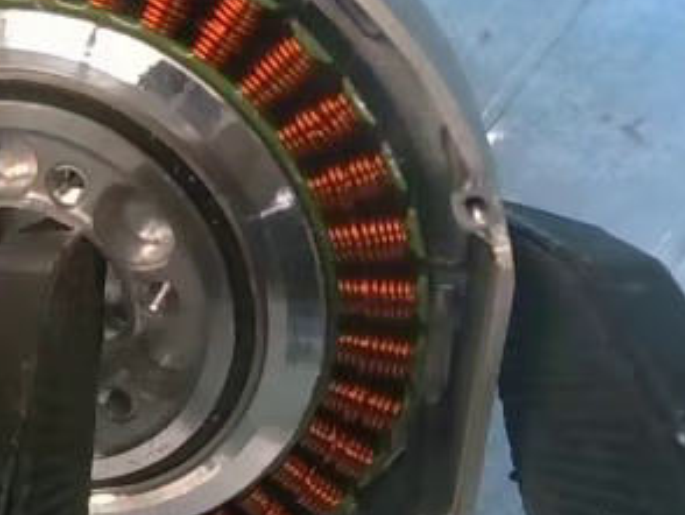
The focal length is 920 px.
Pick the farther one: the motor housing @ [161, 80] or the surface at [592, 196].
The surface at [592, 196].
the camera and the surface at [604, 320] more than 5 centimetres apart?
Yes.
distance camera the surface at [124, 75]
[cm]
About 8.6 centimetres.
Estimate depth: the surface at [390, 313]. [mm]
About 95 millimetres.
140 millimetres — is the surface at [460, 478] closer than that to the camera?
Yes.
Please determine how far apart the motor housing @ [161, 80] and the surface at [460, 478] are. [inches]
About 1.9 inches.
